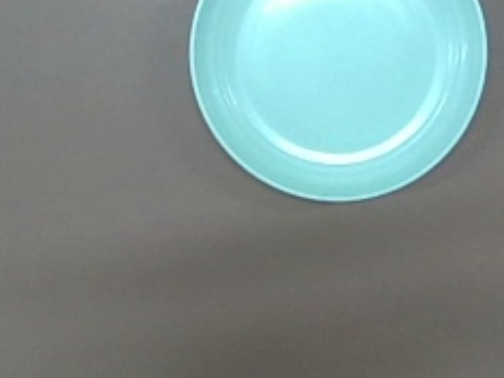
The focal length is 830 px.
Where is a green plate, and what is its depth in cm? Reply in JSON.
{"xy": [336, 52], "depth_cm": 56.7}
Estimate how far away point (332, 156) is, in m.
0.574
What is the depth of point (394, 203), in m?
0.587
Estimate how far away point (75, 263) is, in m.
0.587
